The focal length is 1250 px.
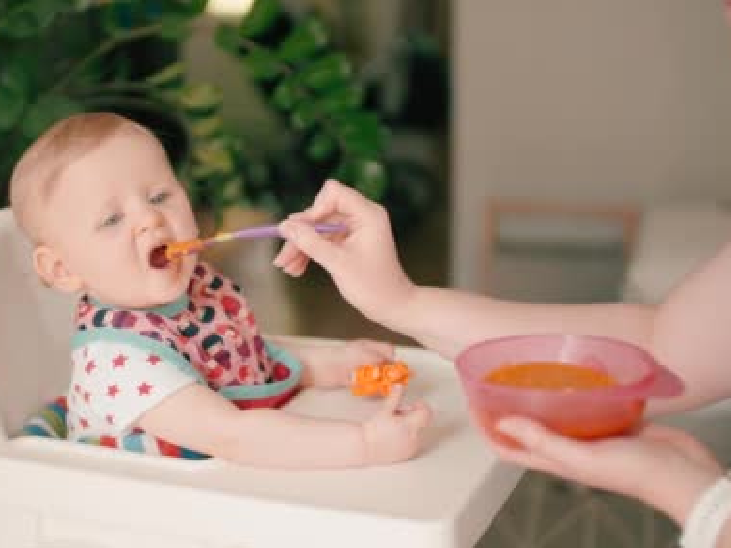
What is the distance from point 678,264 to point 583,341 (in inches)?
74.7

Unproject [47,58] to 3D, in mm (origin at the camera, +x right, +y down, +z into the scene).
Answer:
(-717, -486, 2795)

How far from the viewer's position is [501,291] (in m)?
4.14

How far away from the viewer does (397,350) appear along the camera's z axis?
5.24ft

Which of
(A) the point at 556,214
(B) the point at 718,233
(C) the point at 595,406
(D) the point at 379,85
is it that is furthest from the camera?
(D) the point at 379,85

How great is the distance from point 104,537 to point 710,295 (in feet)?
2.21

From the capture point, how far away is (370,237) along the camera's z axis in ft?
4.38

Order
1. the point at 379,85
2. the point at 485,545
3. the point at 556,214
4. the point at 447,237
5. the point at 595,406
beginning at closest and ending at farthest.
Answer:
the point at 595,406 → the point at 485,545 → the point at 556,214 → the point at 447,237 → the point at 379,85

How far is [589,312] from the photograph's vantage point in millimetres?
1416

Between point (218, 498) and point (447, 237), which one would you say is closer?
point (218, 498)

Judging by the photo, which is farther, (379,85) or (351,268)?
(379,85)

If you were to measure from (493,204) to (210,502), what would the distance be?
2.84 m

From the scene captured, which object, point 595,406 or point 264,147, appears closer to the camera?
point 595,406

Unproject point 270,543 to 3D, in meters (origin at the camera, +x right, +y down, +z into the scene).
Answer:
(-0.09, 0.25, 1.16)

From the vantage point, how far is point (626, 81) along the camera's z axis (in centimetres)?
394

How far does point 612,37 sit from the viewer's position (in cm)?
392

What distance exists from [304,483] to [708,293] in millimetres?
472

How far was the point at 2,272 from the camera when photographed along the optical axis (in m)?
1.42

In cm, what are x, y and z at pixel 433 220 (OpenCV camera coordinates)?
(30, -23, 546)

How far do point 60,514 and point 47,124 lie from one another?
757 millimetres

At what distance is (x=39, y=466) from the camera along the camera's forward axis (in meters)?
1.25

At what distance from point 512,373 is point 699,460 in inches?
6.7

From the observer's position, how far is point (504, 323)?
4.57ft
